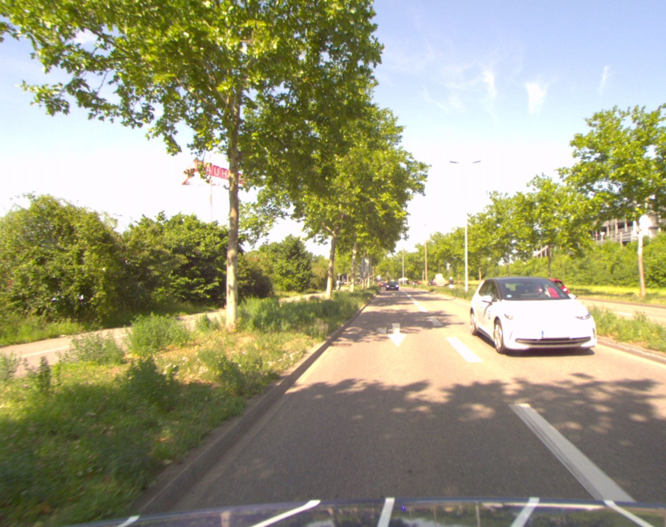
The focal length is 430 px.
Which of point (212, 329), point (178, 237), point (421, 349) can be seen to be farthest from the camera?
point (178, 237)

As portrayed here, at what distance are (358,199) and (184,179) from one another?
42.6 feet

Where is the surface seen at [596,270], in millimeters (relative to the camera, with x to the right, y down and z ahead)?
(32545, 874, 48290)

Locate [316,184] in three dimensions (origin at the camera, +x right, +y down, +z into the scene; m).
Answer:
(-0.34, -2.09, 11.79)

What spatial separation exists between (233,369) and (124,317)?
10722 millimetres

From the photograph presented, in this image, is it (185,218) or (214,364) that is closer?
(214,364)

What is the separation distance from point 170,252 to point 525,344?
18834 mm

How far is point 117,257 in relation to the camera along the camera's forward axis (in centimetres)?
1557

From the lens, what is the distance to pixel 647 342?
7.47 m

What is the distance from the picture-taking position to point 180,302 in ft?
80.3

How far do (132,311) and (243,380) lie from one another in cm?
1607

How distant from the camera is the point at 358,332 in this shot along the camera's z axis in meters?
13.4

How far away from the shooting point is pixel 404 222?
132ft

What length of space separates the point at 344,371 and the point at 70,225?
10.5m

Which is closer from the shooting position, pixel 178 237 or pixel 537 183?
pixel 178 237

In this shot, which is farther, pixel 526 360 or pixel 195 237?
pixel 195 237

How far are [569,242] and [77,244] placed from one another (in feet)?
115

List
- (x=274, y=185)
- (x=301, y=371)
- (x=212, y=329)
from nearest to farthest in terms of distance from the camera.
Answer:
(x=301, y=371) → (x=212, y=329) → (x=274, y=185)

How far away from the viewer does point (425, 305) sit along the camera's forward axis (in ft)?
74.5

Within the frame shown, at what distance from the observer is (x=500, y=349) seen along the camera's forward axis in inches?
308

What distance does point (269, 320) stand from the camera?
12.5 metres

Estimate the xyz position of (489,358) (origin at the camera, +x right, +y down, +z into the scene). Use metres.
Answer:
(3.12, 1.86, 7.96)

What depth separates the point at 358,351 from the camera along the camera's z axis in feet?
32.6
